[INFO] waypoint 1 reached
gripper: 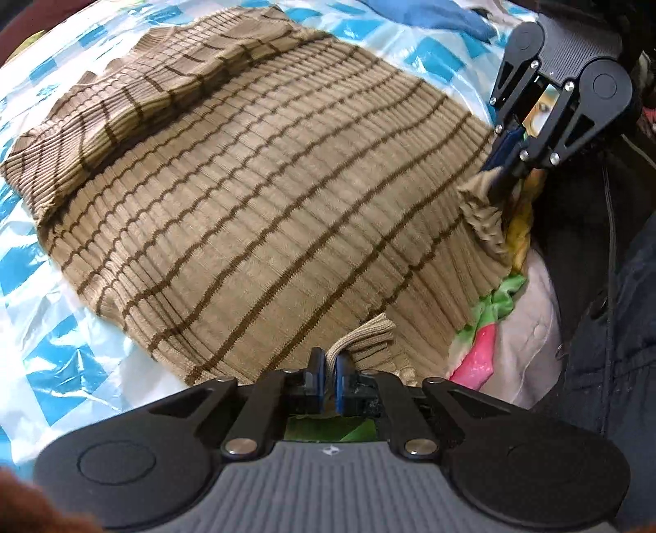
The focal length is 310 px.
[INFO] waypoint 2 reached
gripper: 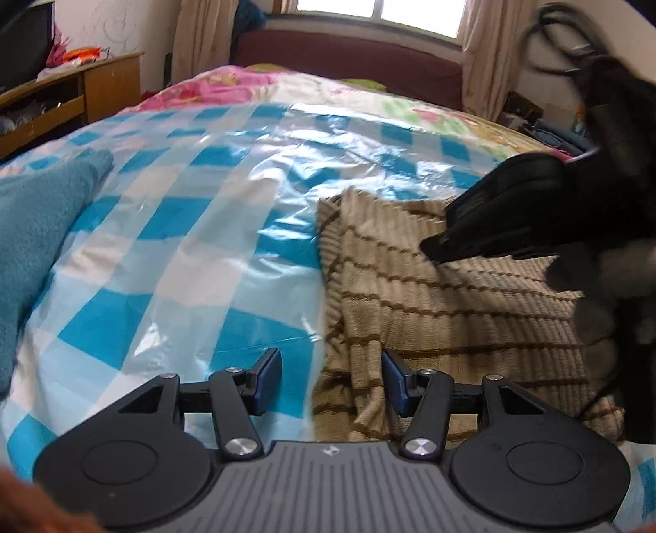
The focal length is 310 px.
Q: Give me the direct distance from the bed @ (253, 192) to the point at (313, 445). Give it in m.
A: About 0.255 meters
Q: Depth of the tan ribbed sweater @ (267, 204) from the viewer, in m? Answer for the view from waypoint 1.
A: About 0.187 meters
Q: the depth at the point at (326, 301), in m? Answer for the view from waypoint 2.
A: About 0.193 meters
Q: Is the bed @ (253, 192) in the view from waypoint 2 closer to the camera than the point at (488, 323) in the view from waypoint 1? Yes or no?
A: No
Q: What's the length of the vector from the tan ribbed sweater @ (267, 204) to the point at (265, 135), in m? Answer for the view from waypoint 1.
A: About 0.065 meters
